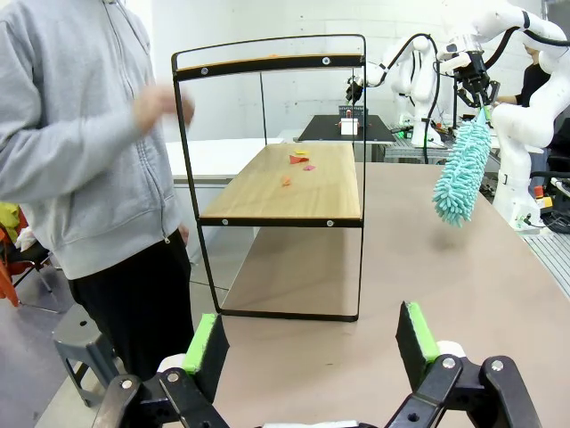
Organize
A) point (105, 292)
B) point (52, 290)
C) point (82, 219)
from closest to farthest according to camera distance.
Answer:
point (82, 219), point (105, 292), point (52, 290)

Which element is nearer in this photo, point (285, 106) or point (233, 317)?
point (233, 317)

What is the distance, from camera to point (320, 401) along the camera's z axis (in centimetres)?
32.1

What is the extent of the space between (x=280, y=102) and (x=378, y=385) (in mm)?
3372

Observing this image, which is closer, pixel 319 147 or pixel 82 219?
pixel 82 219

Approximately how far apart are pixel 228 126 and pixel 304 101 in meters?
0.89

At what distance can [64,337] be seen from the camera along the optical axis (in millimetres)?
864

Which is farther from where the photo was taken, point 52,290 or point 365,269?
point 52,290

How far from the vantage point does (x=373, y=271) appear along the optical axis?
53.6cm

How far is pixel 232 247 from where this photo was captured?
2262 millimetres

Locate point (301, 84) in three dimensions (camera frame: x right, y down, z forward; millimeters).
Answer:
(105, -1561, 3203)

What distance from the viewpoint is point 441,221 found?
680 millimetres

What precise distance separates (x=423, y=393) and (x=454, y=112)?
250.2 centimetres

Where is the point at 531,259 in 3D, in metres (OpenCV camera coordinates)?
(0.477, 0.057, 0.516)

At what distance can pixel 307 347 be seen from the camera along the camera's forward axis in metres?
0.40

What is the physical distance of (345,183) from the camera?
458 mm

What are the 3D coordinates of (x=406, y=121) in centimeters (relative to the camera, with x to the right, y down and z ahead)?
(89.9, -84.8, 231.3)

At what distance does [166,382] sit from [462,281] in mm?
515

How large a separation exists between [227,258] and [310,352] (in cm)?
180.7

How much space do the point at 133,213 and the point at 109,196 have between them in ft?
0.20

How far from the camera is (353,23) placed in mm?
2836

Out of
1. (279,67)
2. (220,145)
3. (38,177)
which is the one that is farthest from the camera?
(220,145)

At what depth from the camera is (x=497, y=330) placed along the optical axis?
1.240ft
